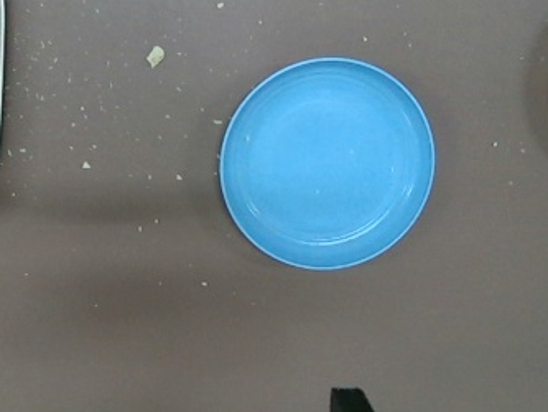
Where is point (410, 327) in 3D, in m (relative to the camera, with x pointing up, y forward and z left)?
(-0.121, 0.678, -0.135)

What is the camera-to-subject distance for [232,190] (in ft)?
1.972

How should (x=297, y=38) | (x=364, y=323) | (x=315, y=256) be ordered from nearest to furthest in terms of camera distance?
1. (x=297, y=38)
2. (x=315, y=256)
3. (x=364, y=323)

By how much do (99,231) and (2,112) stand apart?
146mm

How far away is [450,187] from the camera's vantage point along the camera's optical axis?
0.646 m

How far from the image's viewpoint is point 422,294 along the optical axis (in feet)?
2.200

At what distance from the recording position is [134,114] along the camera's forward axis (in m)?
0.584

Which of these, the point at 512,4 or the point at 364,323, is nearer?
the point at 512,4

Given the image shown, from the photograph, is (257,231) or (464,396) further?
(464,396)

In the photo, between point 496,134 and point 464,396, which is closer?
point 496,134

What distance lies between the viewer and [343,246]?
635 mm

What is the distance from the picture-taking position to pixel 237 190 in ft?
1.981

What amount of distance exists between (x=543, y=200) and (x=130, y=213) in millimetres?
403

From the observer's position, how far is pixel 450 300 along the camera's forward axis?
67.7 centimetres

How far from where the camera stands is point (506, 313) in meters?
0.689

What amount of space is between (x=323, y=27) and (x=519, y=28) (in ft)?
0.599

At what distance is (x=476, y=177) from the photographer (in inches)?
25.47

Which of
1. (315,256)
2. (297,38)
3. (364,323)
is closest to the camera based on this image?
(297,38)

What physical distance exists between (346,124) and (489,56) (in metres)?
0.147

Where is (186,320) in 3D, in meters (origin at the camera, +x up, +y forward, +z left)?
(-0.114, 0.644, 0.089)

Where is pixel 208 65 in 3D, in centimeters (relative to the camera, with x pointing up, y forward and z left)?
(13.1, 58.3, 6.2)

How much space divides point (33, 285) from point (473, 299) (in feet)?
1.441

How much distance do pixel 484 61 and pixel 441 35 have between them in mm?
48
